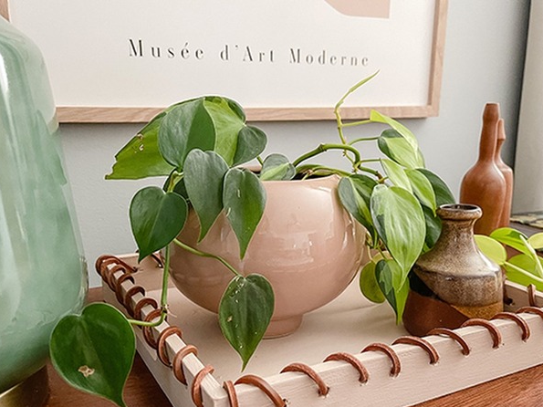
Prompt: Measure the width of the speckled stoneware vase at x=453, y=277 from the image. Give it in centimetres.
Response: 7 centimetres.

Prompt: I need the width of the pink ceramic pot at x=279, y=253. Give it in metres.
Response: 0.15 metres.

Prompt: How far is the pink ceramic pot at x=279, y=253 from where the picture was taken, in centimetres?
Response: 61 centimetres.

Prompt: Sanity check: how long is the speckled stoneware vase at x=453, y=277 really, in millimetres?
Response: 109 millimetres.

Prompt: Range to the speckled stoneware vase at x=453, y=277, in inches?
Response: 26 inches.

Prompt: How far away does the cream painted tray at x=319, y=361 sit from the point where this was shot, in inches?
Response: 26 inches.

